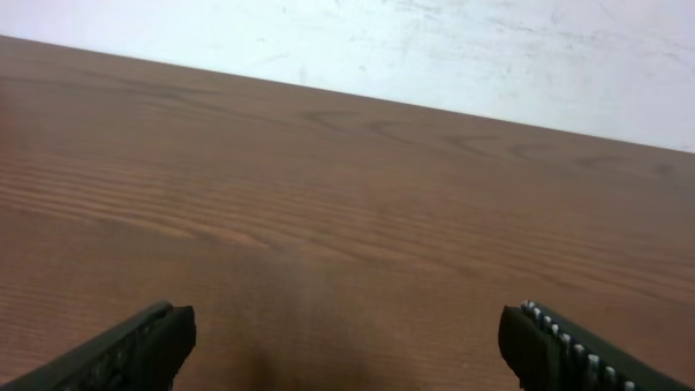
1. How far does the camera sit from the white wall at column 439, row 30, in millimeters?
Approximately 532 millimeters.
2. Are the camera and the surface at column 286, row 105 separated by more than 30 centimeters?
Yes.
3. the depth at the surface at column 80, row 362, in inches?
Approximately 2.5 inches.
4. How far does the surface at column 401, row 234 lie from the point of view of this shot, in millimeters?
Approximately 347 millimeters.
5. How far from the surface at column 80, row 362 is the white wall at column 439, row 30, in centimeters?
Approximately 56.7 centimeters.
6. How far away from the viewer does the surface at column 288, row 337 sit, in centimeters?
Approximately 24.8 centimeters.
